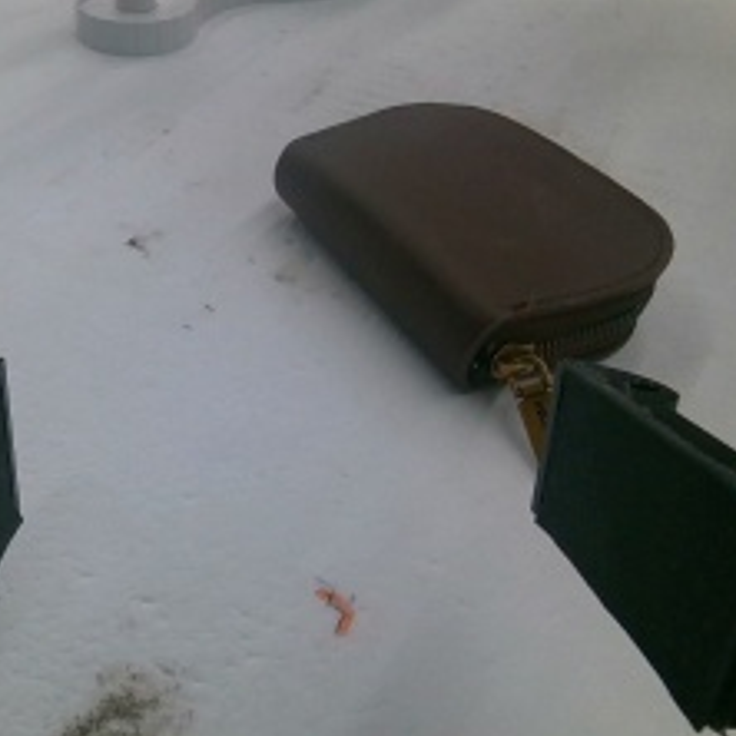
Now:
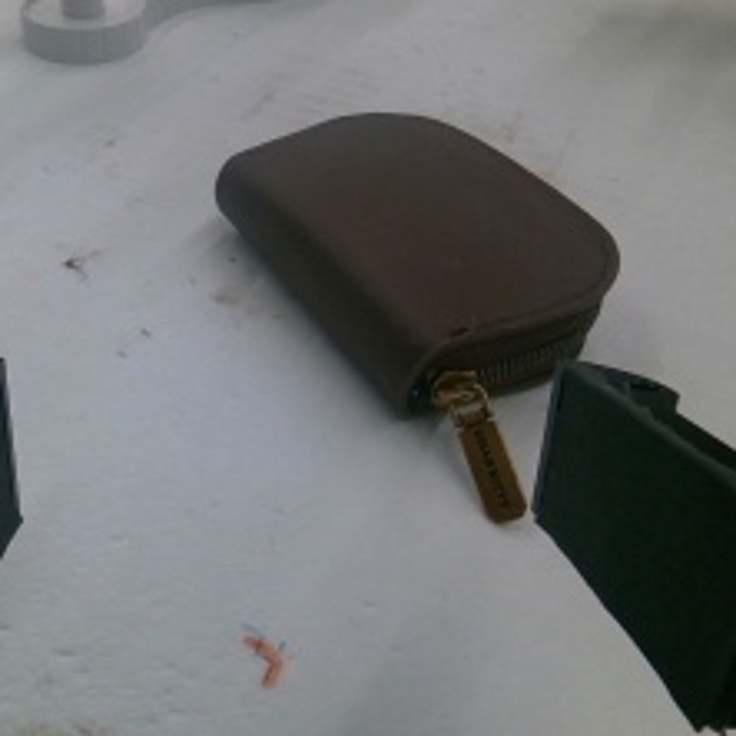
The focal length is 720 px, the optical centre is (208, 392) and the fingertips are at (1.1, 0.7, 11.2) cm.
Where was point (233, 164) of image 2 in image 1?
[293, 148]
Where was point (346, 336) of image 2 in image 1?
[406, 312]
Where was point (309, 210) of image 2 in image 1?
[370, 192]
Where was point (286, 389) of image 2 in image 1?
[346, 362]
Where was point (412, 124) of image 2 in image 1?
[465, 113]
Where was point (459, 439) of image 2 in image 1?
[518, 409]
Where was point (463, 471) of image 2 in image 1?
[521, 440]
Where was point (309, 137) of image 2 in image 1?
[364, 125]
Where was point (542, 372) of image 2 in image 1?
[600, 349]
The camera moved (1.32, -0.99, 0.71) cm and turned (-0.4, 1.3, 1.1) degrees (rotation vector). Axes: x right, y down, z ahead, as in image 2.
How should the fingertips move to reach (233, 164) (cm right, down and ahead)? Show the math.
In image 1: (293, 148)
Lens distortion: small
Without the rotation = (293, 148) rotated by (0.4, -1.3, -1.1) degrees = (272, 142)
Parallax in x = 272 - 233 = 39 px
Pixels from centre = 272 - 208 = 64 px
Depth = (focal length × move right - pixels from centre × move ahead) / parallax = (720 × 1.32 - 64 × 0.71) / 39 = (950.4 - 45.44) / 39 = 904.96 / 39 = 23.2 cm
Right of the camera = (x - centre x) × depth / focal length = (233 - 208) × 23.2 / 720 = 0.8 cm
Down from the camera = (y - centre y) × depth / focal length = (164 - 392) × 23.2 / 720 = -7.3 cm
From the fingertips = (right, down, depth) - fingertips = (0.8, -7.3, 23.2) - (1.1, 0.7, 11.2) = (-0.3, -8.0, 12.0) cm
Would the fingertips close on that exact spot? no
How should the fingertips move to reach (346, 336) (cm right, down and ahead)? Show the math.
In image 1: (406, 312)
Lens distortion: small
Without the rotation = (406, 312) rotated by (0.4, -1.3, -1.1) degrees = (387, 304)
Parallax in x = 387 - 346 = 41 px
Pixels from centre = 387 - 208 = 179 px
Depth = (focal length × move right - pixels from centre × move ahead) / parallax = (720 × 1.32 - 179 × 0.71) / 41 = (950.4 - 127.09) / 41 = 823.31 / 41 = 20.1 cm
Right of the camera = (x - centre x) × depth / focal length = (346 - 208) × 20.1 / 720 = 3.9 cm
Down from the camera = (y - centre y) × depth / focal length = (336 - 392) × 20.1 / 720 = -1.6 cm
From the fingertips = (right, down, depth) - fingertips = (3.9, -1.6, 20.1) - (1.1, 0.7, 11.2) = (2.8, -2.3, 8.9) cm
Would the fingertips close on that exact spot? no
